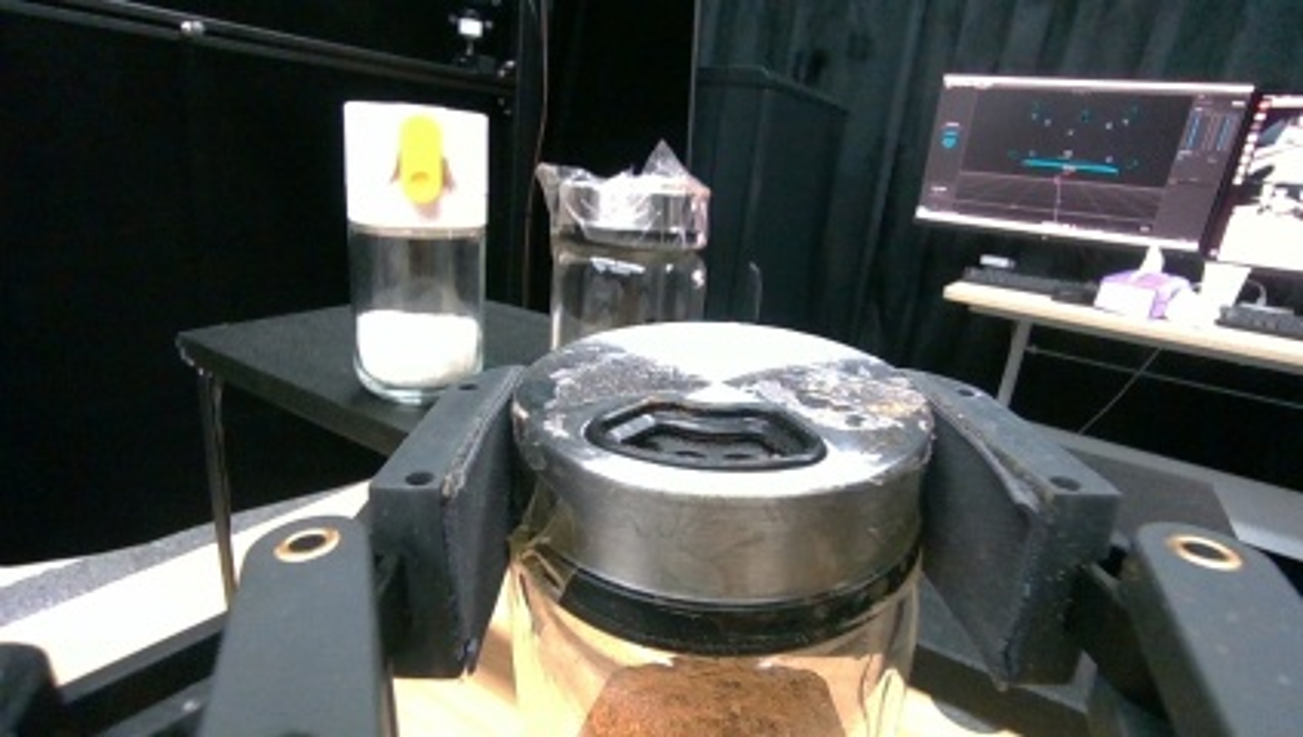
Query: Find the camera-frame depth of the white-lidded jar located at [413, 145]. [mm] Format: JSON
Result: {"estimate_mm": 257}
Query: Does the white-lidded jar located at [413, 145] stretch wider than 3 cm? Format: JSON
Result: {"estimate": true}
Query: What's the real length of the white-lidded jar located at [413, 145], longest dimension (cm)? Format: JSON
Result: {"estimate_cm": 12.9}
